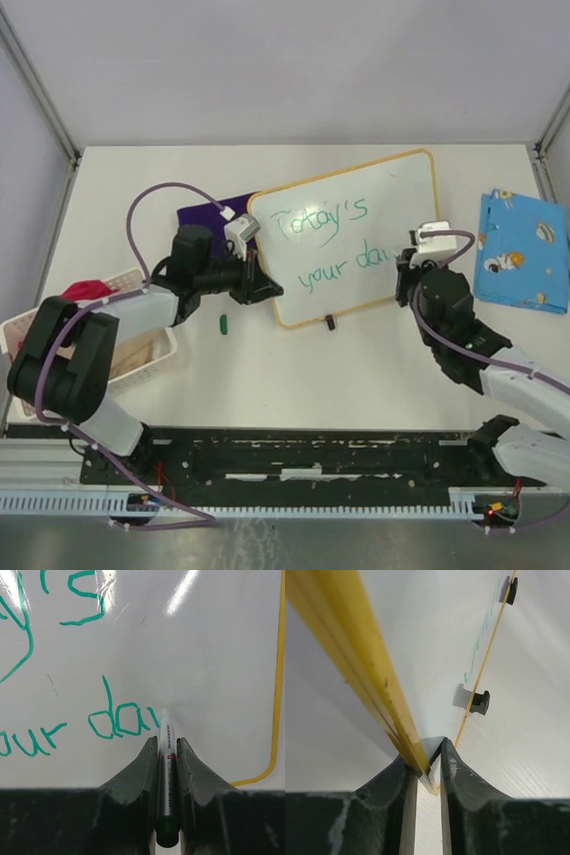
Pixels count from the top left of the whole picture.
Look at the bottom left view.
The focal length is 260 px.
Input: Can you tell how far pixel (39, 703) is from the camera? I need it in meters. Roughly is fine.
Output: 0.23 meters
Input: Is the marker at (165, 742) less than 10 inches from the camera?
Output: Yes
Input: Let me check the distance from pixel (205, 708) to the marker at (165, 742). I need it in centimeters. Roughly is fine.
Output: 10 centimeters
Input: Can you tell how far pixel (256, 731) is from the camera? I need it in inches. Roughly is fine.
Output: 10 inches
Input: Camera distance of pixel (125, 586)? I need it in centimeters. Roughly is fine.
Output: 19 centimeters
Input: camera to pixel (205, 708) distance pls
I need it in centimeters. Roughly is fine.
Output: 23 centimeters
